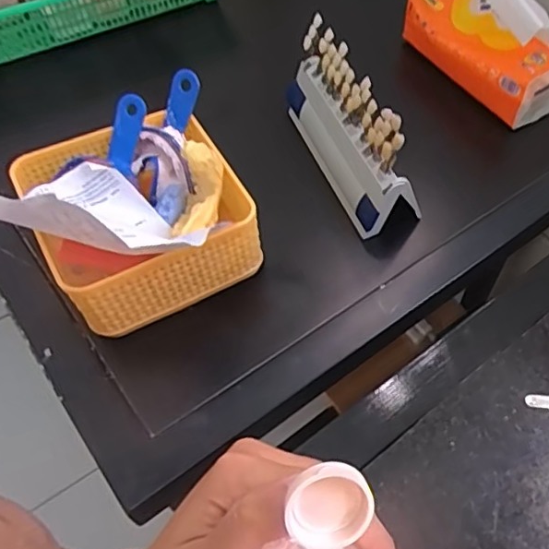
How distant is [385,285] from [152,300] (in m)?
0.169

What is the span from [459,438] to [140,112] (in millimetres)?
331

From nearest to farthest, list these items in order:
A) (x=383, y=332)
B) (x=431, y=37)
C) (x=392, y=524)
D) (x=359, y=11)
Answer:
(x=392, y=524) → (x=383, y=332) → (x=431, y=37) → (x=359, y=11)

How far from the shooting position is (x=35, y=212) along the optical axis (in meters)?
0.377

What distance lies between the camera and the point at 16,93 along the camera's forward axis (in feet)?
2.174

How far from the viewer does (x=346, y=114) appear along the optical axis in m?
0.466

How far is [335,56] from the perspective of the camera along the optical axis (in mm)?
466

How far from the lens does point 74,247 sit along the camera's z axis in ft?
1.363

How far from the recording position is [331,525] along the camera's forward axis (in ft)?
0.619

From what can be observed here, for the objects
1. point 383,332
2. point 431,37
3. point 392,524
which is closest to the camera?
point 392,524

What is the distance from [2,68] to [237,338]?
42.3 cm

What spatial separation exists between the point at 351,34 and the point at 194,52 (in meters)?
0.269

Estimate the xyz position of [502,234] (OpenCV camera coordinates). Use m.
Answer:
(0.198, -0.034, 0.447)

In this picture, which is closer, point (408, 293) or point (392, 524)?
point (392, 524)

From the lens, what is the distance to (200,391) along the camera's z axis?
0.392 m

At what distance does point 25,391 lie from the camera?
4.565 ft

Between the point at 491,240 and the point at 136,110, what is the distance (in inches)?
11.75

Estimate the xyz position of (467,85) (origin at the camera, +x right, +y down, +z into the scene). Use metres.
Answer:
(0.195, -0.189, 0.529)

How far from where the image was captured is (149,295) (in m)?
0.403

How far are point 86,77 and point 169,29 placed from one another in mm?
108

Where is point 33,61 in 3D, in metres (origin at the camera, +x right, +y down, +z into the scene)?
(-0.241, -0.223, 0.652)

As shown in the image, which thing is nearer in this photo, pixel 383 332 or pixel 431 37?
pixel 383 332

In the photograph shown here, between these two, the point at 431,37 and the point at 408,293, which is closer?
the point at 408,293
